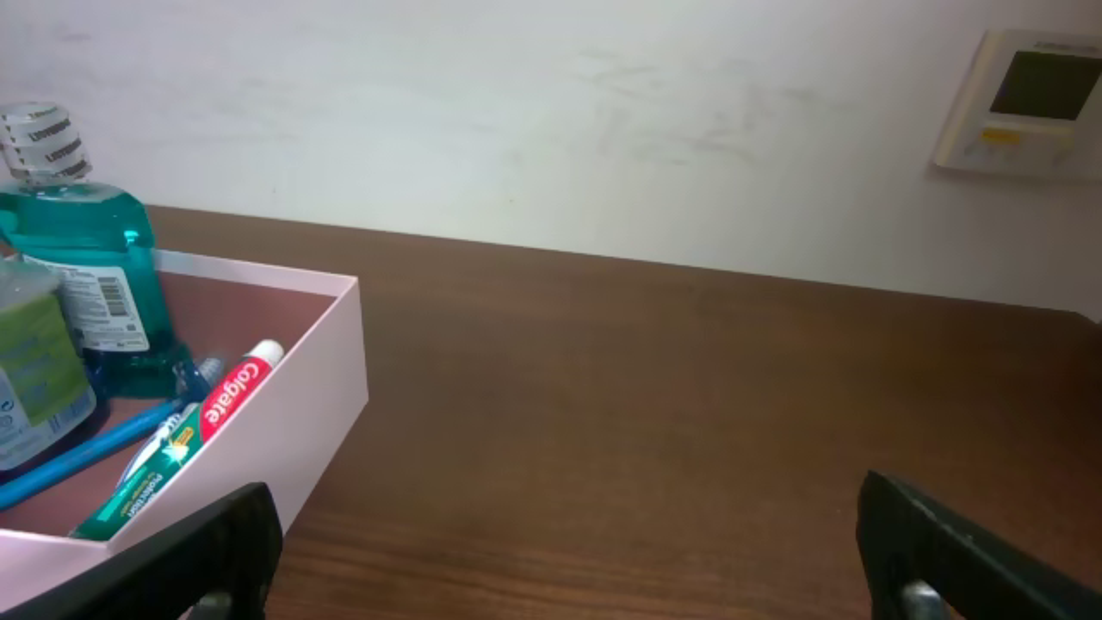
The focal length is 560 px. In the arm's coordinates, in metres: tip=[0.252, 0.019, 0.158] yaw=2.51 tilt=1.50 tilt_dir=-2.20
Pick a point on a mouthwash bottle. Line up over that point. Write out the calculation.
Mouthwash bottle: at (74, 223)
Where the gripper would land: below the picture
Gap right in the picture: about -0.246 m
Gap up in the picture: about 0.206 m
Picture right, in the arm's axes = (cos(yaw), sin(yaw)) = (cos(2.51), sin(2.51)) = (-0.807, 0.590)
Picture up, in the arm's axes = (-sin(yaw), cos(yaw)) = (-0.590, -0.807)
Move = gap right * picture right + gap up * picture up = -0.246 * (-0.807, 0.590) + 0.206 * (-0.590, -0.807) = (0.077, -0.311) m
Target = tip + move = (0.252, 0.019) + (0.077, -0.311) = (0.329, -0.292) m
Length of the move = sqrt(0.077^2 + (-0.311)^2) = 0.320 m
Already lined up (within 0.02 m)? 0.320 >= 0.02, so no
